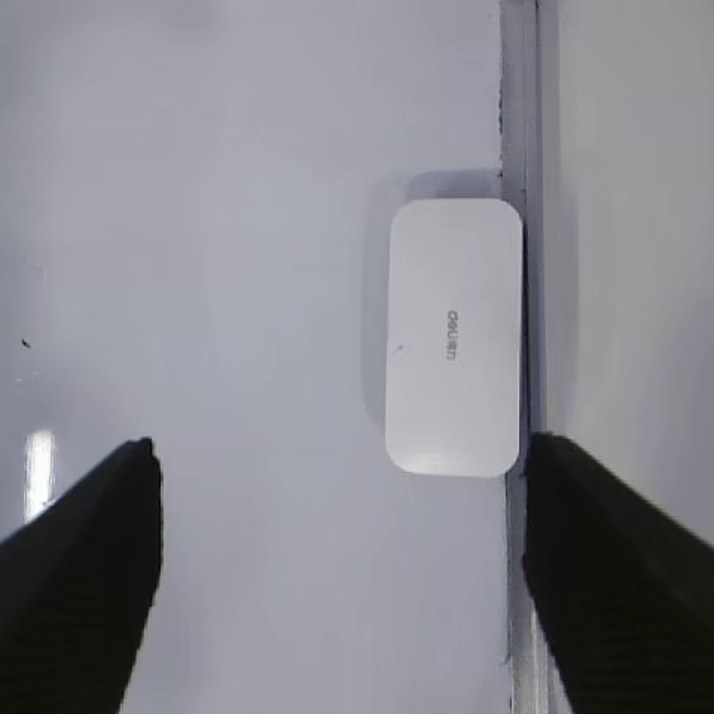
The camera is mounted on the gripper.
Query: What's the minimum gripper opening that fits around the white rounded plastic eraser at (x=455, y=252)?
Result: about 2.4 inches
Query: Next: overall length of the white rounded plastic eraser at (x=455, y=252).
Result: about 5.1 inches
